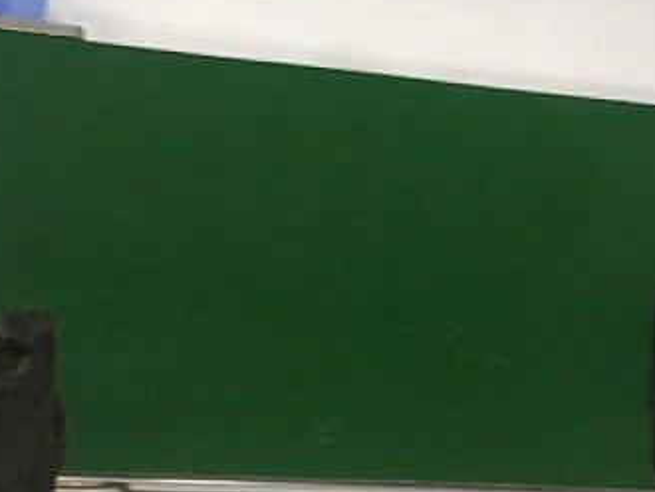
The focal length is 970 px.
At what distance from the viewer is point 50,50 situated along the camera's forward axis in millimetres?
320

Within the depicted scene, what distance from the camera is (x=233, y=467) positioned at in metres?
0.262

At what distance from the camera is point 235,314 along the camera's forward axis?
0.286 metres

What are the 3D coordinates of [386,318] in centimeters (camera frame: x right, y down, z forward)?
(1.8, 2.2, 29.6)

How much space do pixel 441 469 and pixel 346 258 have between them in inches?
2.70

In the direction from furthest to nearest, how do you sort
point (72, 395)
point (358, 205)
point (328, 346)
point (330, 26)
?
point (330, 26) > point (358, 205) > point (328, 346) > point (72, 395)

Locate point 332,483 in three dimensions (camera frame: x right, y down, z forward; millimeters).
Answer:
(1, 62, 265)

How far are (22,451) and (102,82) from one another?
0.234 metres

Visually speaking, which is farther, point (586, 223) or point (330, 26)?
point (330, 26)

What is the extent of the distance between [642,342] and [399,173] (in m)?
0.093

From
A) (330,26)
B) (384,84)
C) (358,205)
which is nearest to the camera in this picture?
(358,205)

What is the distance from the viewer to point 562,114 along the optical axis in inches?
13.77

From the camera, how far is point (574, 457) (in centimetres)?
28.5

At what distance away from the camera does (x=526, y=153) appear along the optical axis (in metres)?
0.338

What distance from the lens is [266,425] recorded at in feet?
0.889

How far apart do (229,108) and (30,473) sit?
231mm

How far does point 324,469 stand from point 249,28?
22.6 cm

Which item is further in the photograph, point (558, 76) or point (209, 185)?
point (558, 76)

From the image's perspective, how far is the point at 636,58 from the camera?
18.12 inches

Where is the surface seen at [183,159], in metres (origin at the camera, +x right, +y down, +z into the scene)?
(-0.046, -0.027, 0.309)

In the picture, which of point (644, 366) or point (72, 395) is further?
point (644, 366)

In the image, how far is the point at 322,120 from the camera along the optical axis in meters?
0.328

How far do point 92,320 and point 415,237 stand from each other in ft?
0.338
